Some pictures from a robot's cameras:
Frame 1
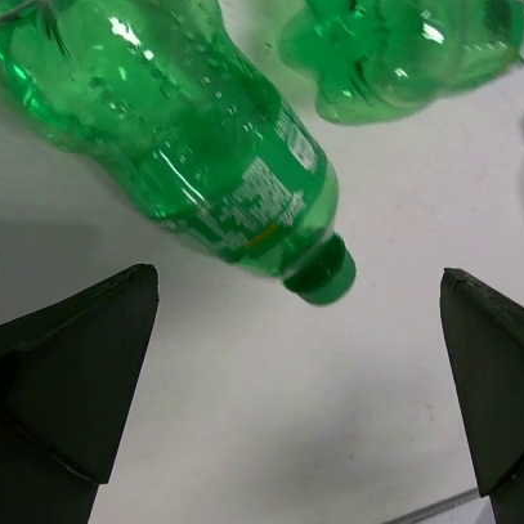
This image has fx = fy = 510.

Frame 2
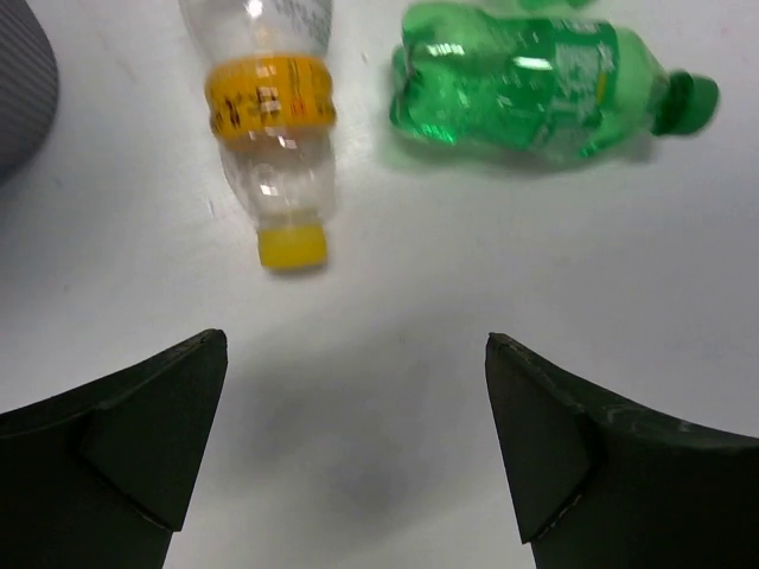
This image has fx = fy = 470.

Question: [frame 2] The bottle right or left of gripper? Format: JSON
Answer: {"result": "right"}

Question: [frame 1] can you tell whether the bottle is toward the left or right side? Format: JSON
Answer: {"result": "right"}

